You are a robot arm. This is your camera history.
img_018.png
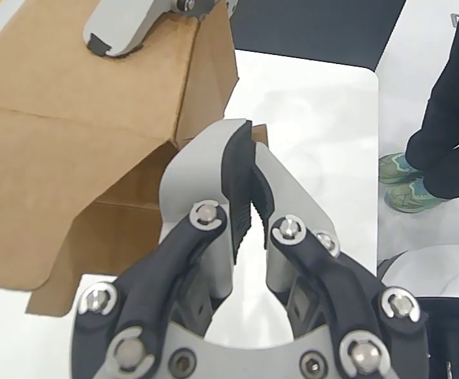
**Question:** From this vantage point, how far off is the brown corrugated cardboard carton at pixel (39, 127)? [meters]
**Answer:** 0.109 m

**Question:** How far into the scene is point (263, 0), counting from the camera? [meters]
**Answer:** 1.060 m

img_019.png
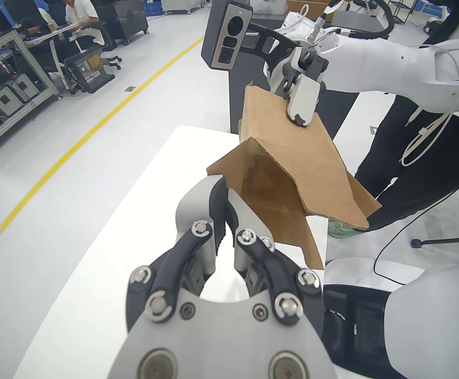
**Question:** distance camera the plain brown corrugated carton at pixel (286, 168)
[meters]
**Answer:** 0.110 m

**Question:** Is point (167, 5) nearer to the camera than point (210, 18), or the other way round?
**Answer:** point (210, 18)

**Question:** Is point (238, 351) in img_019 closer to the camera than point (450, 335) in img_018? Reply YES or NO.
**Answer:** YES

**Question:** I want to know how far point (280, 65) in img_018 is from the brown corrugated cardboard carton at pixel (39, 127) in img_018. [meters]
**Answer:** 0.534 m

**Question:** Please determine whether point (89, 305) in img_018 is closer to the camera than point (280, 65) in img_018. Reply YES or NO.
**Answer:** YES

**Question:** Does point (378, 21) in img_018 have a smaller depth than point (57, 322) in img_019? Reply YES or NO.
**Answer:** NO

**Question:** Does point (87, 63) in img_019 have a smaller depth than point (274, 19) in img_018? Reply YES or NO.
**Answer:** NO

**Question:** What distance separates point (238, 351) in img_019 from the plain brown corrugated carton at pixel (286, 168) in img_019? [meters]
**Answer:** 0.095 m

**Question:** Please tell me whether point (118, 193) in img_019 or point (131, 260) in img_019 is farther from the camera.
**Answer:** point (118, 193) in img_019

